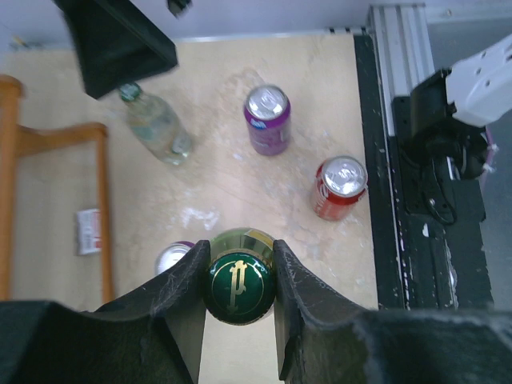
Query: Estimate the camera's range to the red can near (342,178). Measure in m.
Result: 0.373
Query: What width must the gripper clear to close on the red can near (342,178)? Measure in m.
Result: 0.059
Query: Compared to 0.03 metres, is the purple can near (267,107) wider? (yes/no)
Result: Yes.
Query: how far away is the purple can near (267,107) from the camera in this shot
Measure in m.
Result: 0.412
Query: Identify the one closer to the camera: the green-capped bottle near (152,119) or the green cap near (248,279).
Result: green cap
